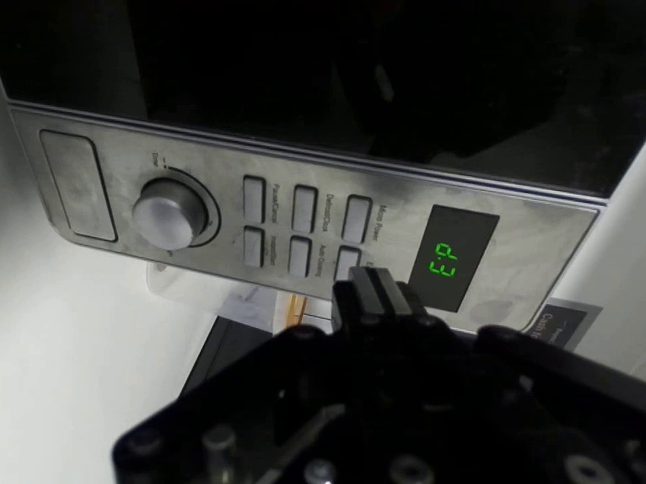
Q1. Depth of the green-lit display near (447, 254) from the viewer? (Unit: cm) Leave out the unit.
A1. 20.4

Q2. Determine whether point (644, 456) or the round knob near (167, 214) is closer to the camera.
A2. point (644, 456)

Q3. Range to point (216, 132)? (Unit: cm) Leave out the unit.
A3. 18.6

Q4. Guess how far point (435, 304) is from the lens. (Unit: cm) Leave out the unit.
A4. 22.3

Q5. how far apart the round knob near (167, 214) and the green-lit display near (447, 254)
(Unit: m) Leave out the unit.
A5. 0.117

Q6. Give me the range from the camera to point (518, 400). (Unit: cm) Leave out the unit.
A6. 9.7

